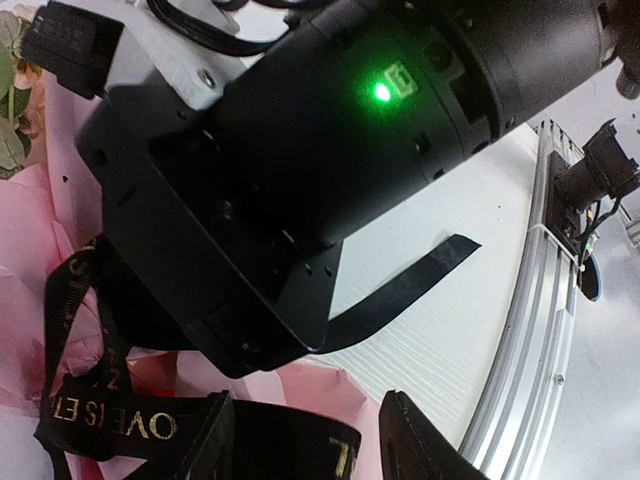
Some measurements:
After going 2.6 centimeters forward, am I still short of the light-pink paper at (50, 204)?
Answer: Yes
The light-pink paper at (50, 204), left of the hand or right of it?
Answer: left
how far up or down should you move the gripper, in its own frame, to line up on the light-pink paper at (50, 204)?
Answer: Up: 4.6 centimeters
